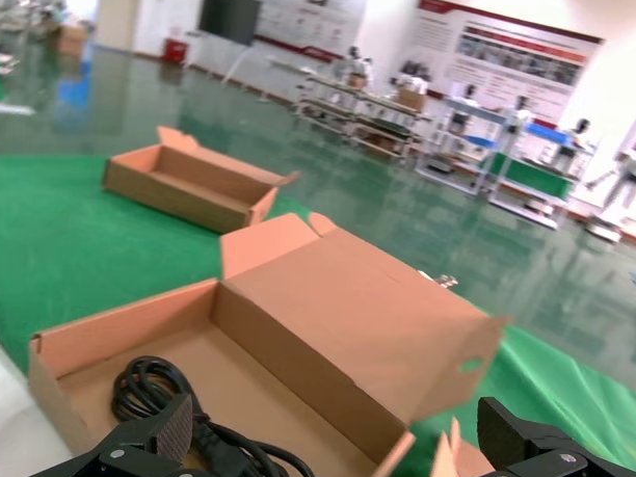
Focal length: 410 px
Is it the point at (269, 73) or the spot near (133, 327) that's closer to the camera? Format: JSON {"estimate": "spot near (133, 327)"}
I need the depth offset of the point at (631, 176) relative to the point at (20, 327), please. Report lengths in feet. Format: JSON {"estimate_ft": 14.2}
Depth ordering question: the point at (501, 223) in front of the point at (202, 24) relative to the camera? Format: JSON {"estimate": true}
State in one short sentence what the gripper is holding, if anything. Nothing can be seen held between the gripper's fingers.
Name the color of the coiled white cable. The coiled cable is black, not white.
How far into the scene is the point at (419, 171), counting from the camera? Report lengths in feet. Format: JSON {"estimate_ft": 19.0}
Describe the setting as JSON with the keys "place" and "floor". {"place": "large indoor room with workstations and wall posters", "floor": "shiny green"}
